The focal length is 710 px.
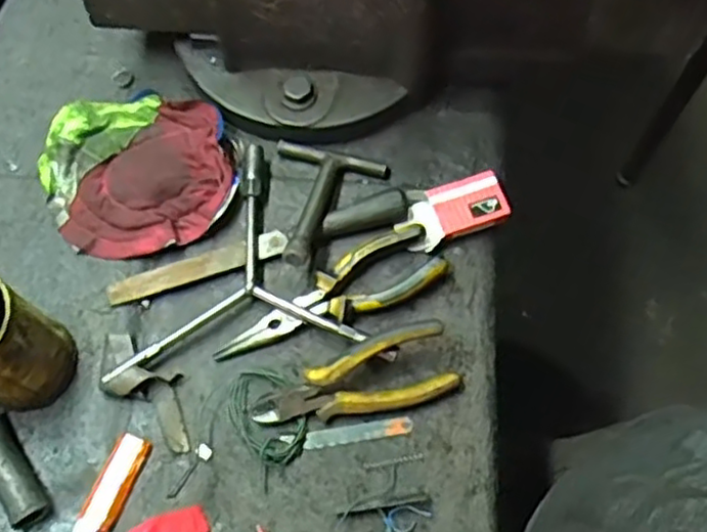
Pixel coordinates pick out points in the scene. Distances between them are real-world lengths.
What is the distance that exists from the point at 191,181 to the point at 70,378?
0.612 feet

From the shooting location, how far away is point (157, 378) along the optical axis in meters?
0.558

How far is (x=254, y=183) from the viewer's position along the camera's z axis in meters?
0.605

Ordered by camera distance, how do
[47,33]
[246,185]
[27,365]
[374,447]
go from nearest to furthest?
[27,365] → [374,447] → [246,185] → [47,33]

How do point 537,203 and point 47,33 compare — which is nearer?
point 47,33

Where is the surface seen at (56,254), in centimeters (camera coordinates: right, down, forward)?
(-25.2, -1.0, 60.5)

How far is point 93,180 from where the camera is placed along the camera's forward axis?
2.016 ft

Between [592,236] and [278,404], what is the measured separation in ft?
3.429

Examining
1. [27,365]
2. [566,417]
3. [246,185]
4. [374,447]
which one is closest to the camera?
[27,365]

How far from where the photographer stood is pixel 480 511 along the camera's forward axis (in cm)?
52.8

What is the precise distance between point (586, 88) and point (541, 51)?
79 millimetres

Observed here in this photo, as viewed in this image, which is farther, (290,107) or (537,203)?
(537,203)

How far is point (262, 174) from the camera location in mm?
612

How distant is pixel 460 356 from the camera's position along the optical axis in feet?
1.869

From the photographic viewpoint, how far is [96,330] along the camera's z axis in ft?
1.892

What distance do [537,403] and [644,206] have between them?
0.452m

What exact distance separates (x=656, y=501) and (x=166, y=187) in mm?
436

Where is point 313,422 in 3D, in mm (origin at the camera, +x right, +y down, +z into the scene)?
(-31, 121, 554)

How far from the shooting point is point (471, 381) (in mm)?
561

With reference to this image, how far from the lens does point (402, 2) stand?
54.5 cm

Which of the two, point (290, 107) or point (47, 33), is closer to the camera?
point (290, 107)

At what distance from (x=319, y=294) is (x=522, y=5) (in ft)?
0.923

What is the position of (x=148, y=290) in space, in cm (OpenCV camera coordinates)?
(-17.0, 2.0, 59.3)
